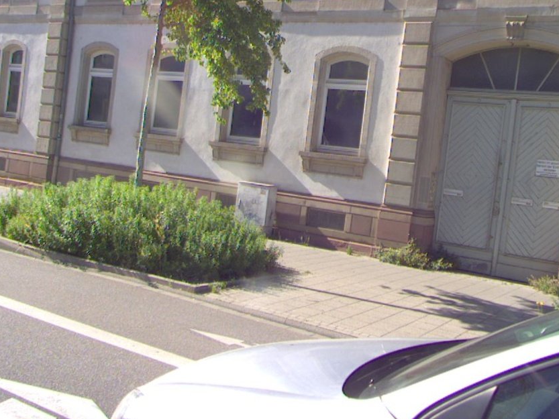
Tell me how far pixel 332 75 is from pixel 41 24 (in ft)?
29.8

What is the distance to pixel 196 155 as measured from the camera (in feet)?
50.1

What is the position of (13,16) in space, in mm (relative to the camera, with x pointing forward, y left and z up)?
(18739, 7434, 5213)

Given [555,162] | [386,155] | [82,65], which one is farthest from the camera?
[82,65]

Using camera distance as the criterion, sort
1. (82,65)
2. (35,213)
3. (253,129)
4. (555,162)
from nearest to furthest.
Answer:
(35,213) → (555,162) → (253,129) → (82,65)

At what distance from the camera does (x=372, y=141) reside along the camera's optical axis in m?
12.8

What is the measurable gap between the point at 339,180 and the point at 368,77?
2029mm

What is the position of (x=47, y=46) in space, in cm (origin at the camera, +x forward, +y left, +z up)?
(1780, 614, 419)

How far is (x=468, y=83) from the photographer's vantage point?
1218cm

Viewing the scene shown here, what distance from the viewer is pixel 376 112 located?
12.8 metres

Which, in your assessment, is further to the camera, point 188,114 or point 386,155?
point 188,114

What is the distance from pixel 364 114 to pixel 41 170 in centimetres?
938

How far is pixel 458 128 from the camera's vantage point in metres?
12.3

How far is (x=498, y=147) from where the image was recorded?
11.9 metres

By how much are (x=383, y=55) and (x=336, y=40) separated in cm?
112

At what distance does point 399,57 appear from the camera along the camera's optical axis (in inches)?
493

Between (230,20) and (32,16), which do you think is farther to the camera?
(32,16)

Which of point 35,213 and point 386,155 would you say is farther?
point 386,155

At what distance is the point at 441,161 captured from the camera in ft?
40.9

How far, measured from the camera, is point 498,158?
1188 cm

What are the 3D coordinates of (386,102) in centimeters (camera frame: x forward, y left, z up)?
(1266, -207, 199)

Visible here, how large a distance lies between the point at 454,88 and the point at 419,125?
3.32ft

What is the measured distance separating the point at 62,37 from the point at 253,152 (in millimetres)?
6834
